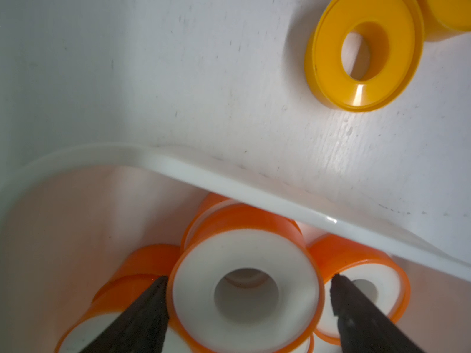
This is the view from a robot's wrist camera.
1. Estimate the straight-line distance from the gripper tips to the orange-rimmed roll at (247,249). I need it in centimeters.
2.3 cm
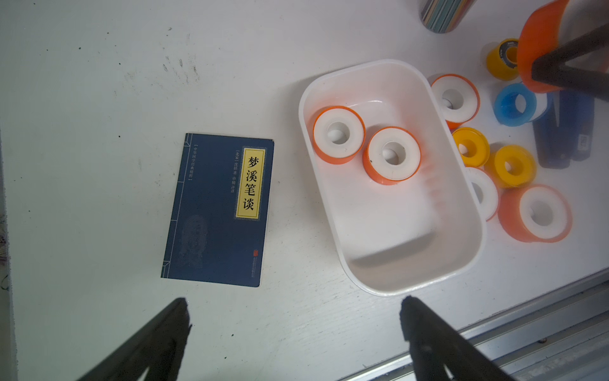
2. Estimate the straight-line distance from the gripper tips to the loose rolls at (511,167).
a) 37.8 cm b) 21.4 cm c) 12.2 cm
a) 37.8 cm
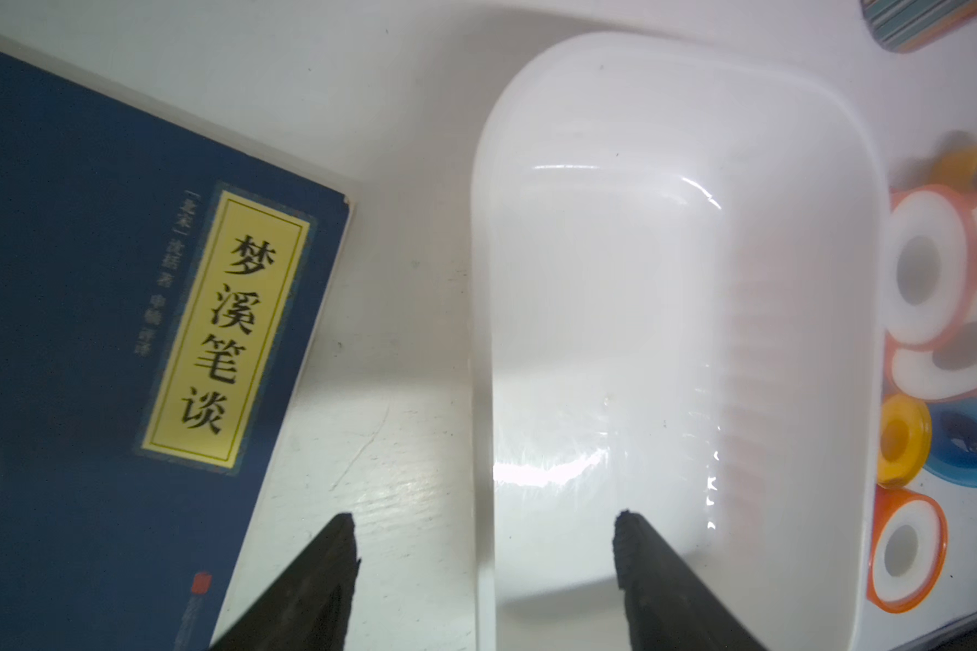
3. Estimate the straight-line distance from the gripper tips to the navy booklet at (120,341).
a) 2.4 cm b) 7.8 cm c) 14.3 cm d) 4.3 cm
c) 14.3 cm
